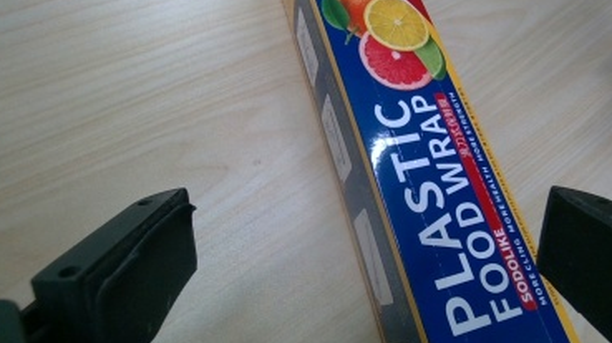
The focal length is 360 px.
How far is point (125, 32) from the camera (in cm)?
19.0
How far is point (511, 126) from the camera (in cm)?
21.5
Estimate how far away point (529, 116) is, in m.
0.221
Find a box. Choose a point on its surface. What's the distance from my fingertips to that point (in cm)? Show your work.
Where the fingertips would meet: at (360, 201), depth ~ 11.4 cm
Box: at (473, 320), depth ~ 11.3 cm
Forward = object depth - fingertip depth = 11.3 - 11.4 = -0.1 cm
Right of the fingertips ~ 3.5 cm
Down from the fingertips ~ 3.8 cm
Straight-line distance = sqrt(forward**2 + right**2 + down**2) = sqrt((-0.1)**2 + 3.5**2 + 3.8**2) = 5.2 cm
